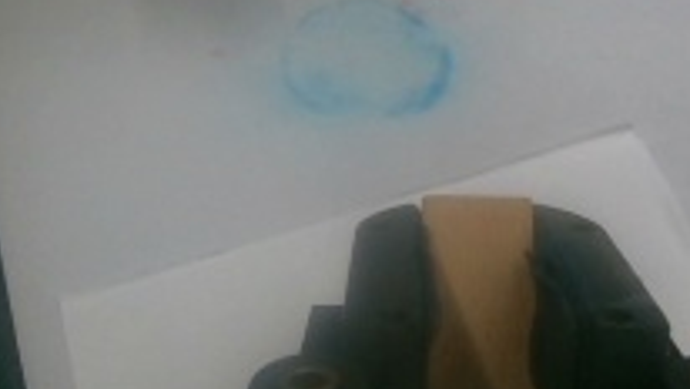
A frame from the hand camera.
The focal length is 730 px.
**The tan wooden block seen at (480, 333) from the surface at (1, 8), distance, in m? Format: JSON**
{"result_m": 0.194}

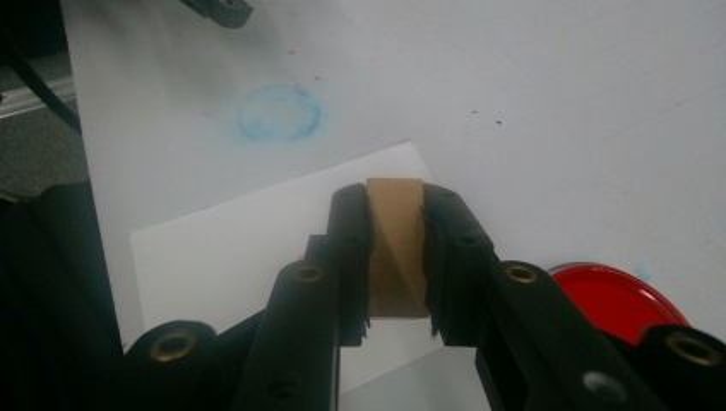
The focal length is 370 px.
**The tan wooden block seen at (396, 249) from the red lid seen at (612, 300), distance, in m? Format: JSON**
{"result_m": 0.123}

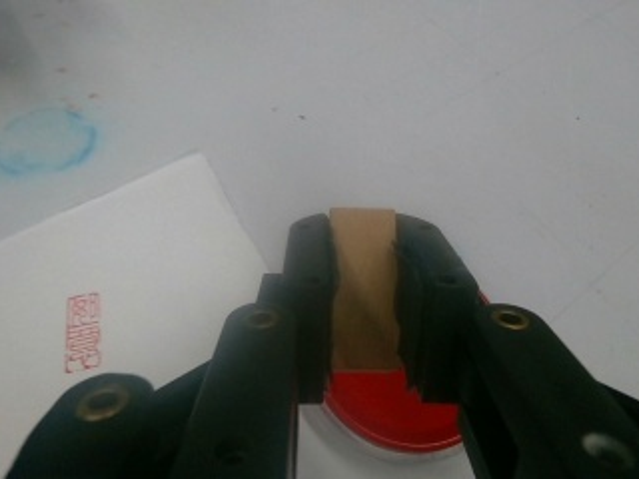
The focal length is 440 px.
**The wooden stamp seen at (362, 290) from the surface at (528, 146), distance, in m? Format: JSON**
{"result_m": 0.182}

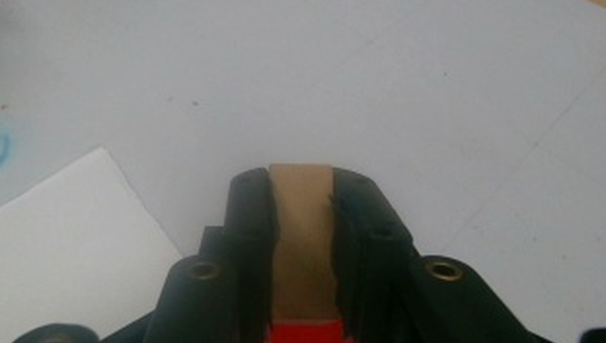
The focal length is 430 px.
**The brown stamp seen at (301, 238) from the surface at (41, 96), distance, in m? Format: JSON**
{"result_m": 0.226}

